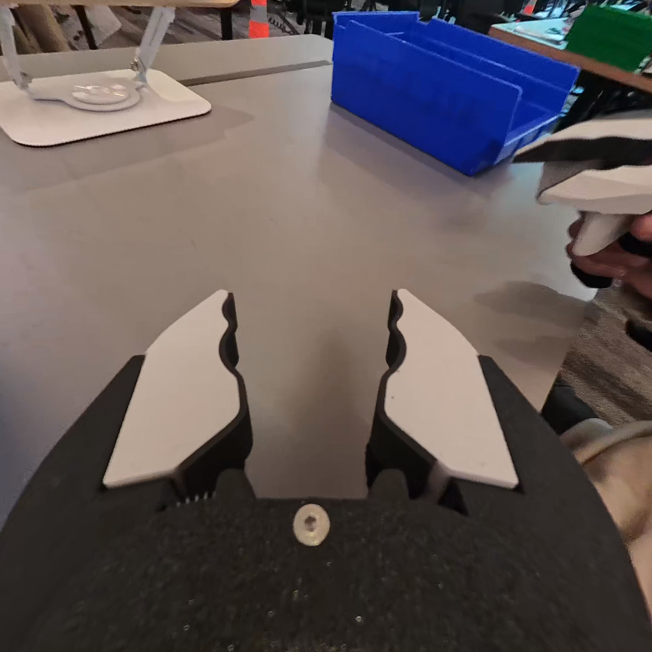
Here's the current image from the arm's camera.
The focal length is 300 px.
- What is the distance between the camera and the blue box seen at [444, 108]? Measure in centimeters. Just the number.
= 36.7
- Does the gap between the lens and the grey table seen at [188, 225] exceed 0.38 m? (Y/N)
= N.
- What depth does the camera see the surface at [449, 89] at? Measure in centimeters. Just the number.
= 35.1
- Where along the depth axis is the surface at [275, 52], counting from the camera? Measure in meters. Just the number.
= 0.582
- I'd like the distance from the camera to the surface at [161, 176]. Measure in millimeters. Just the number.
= 296
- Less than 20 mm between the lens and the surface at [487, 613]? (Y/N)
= N.
